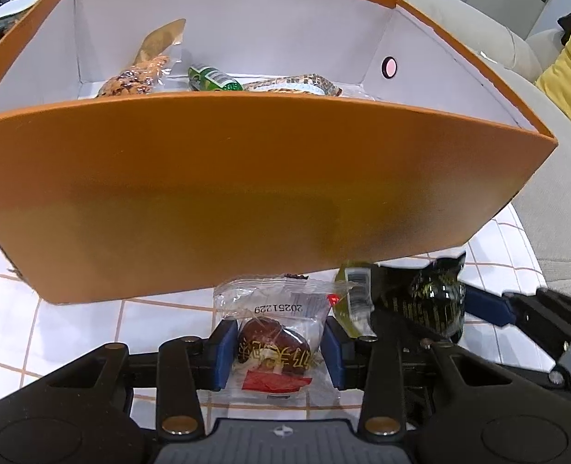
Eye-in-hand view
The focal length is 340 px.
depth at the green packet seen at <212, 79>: 22.8 cm.
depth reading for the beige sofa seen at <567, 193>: 39.8 cm.
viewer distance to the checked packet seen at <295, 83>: 22.0 cm.
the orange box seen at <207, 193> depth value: 11.5 cm.
